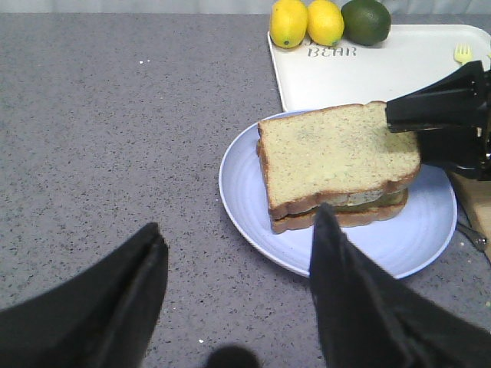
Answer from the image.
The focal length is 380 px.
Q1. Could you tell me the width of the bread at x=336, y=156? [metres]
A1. 0.145

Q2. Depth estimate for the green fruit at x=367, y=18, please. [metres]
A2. 0.588

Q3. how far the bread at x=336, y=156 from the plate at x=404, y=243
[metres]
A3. 0.101

